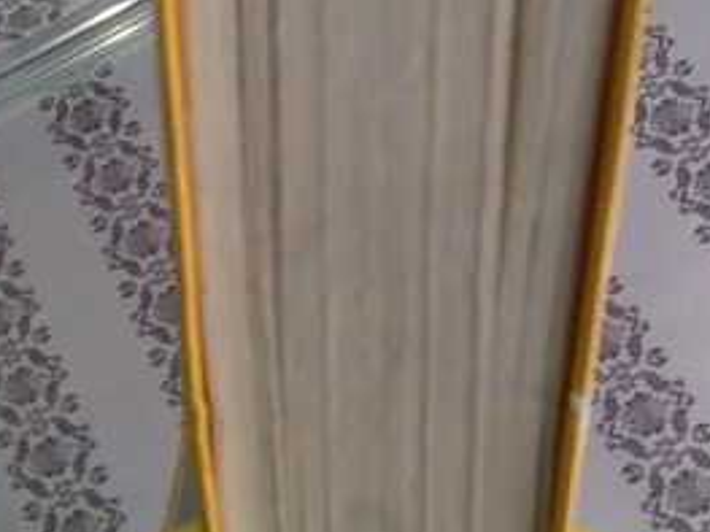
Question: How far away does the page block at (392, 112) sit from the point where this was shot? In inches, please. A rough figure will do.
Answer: 2 in

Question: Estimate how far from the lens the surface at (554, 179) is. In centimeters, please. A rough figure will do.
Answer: 5 cm

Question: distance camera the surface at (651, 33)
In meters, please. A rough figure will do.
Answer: 0.81 m

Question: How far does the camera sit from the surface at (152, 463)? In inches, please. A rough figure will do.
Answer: 32 in

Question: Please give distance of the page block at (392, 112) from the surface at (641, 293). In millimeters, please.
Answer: 759 mm

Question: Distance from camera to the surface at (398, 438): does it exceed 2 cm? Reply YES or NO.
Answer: YES

